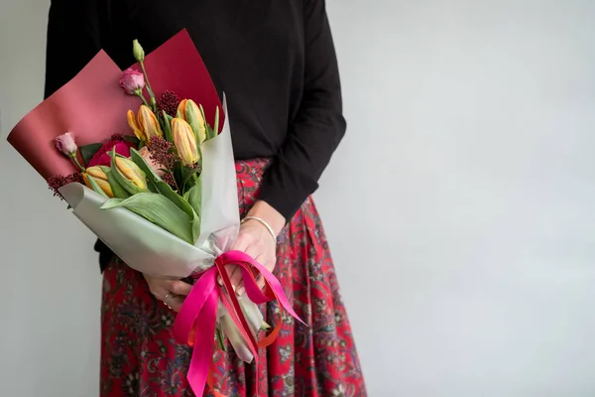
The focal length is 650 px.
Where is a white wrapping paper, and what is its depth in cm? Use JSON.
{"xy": [165, 244], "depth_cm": 91.9}
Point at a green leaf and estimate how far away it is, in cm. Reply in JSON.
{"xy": [157, 213], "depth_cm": 91.0}
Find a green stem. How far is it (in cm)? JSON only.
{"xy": [149, 87], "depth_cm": 98.4}
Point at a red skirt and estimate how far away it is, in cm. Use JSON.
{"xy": [281, 362], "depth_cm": 113.6}
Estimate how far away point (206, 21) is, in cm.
117.0
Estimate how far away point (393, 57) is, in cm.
158.0
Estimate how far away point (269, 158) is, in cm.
122.6
